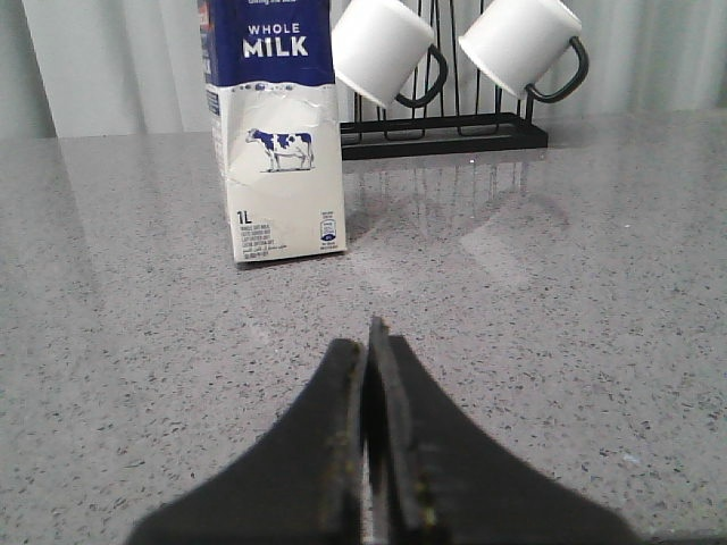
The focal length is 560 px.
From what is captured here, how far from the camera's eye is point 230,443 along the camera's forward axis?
0.713ft

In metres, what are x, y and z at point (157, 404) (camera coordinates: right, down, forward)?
(-0.089, 0.068, 0.241)

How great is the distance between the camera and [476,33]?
0.54 meters

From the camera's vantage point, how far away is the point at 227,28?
0.993 ft

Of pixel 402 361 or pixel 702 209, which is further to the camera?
pixel 702 209

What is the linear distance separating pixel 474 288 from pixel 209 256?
0.593 feet

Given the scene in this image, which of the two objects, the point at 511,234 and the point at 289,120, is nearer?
the point at 289,120

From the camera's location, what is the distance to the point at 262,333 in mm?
289

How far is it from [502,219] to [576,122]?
1.193 feet

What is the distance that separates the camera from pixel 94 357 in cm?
27.7

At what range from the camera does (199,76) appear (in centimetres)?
73.9

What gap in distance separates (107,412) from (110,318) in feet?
0.28

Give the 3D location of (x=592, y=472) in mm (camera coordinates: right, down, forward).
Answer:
(80, 79, 196)

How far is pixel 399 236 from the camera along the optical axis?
397mm

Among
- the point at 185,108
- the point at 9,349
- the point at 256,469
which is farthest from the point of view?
the point at 185,108

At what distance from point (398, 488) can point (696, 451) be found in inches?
7.14

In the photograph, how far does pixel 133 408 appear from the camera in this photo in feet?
0.79

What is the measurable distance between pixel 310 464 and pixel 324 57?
28.3cm

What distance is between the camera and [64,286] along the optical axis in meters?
0.35

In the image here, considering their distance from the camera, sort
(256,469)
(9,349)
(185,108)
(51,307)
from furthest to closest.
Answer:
(185,108), (51,307), (9,349), (256,469)

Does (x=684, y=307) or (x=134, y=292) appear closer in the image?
(x=684, y=307)

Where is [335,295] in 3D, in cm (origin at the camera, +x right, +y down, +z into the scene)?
(-1.7, 2.8, 32.2)

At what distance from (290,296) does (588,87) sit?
0.62m
